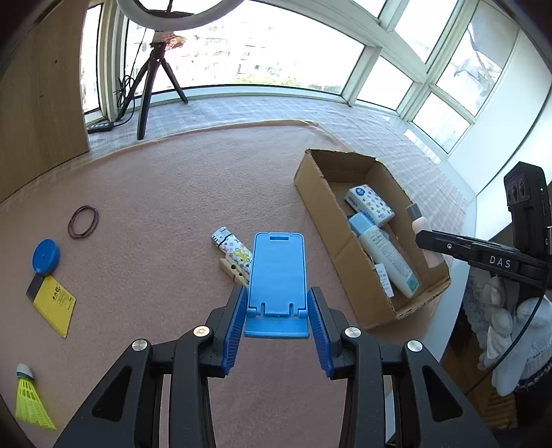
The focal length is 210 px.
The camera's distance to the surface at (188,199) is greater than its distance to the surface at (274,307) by 147 mm.
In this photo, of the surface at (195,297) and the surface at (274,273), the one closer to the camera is the surface at (274,273).
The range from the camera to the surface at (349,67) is 654 mm.
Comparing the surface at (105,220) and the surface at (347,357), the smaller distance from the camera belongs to the surface at (347,357).
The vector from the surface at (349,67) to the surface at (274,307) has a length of 978 mm.
